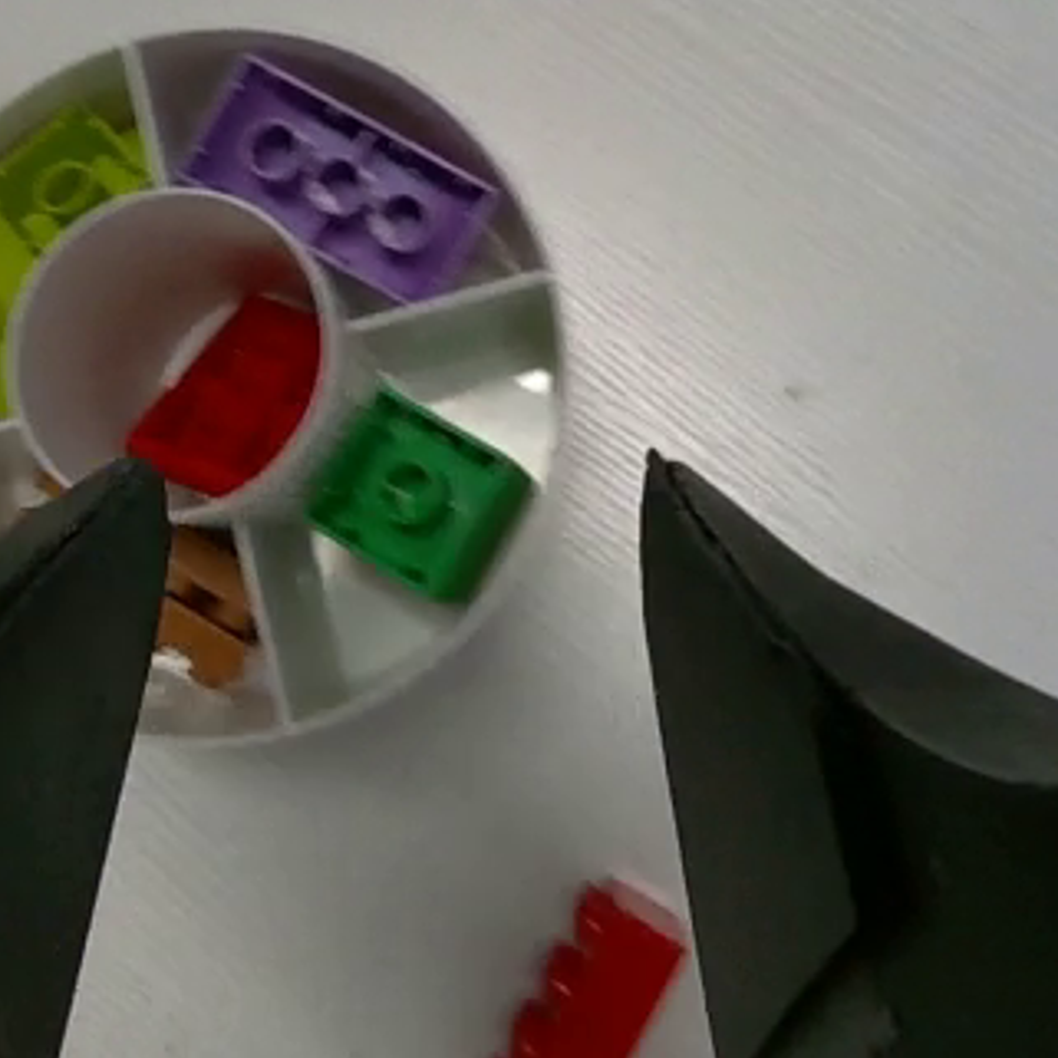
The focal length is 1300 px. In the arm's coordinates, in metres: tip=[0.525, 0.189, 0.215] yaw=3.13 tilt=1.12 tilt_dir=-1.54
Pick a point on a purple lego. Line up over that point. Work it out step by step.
Purple lego: pixel (393, 212)
Where the gripper would land: (465, 551)
Gap right in the picture: about -0.016 m
Gap up in the picture: about 0.070 m
Picture right, in the arm's axes = (cos(yaw), sin(yaw)) = (cos(3.13), sin(3.13)) = (-1.000, 0.012)
Picture up, in the arm's axes = (-sin(yaw), cos(yaw)) = (-0.012, -1.000)
Move = gap right * picture right + gap up * picture up = -0.016 * (-1.000, 0.012) + 0.070 * (-0.012, -1.000) = (0.015, -0.070) m
New position = tip + move = (0.525, 0.189) + (0.015, -0.070) = (0.540, 0.119) m
Distance to move = sqrt(0.015^2 + (-0.070)^2) = 0.072 m
Lined up already (within 0.02 m)? 0.072 >= 0.02, so no
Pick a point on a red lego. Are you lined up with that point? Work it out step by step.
Red lego: pixel (604, 977)
Where the gripper would land: (465, 551)
Gap right in the picture: about 0.028 m
Gap up in the picture: about -0.095 m
Picture right, in the arm's axes = (cos(yaw), sin(yaw)) = (cos(3.13), sin(3.13)) = (-1.000, 0.012)
Picture up, in the arm's axes = (-sin(yaw), cos(yaw)) = (-0.012, -1.000)
Move = gap right * picture right + gap up * picture up = 0.028 * (-1.000, 0.012) + (-0.095) * (-0.012, -1.000) = (-0.027, 0.095) m
New position = tip + move = (0.525, 0.189) + (-0.027, 0.095) = (0.498, 0.284) m
Distance to move = sqrt((-0.027)^2 + 0.095^2) = 0.099 m
Lined up (within 0.02 m)? 0.099 >= 0.02, so no
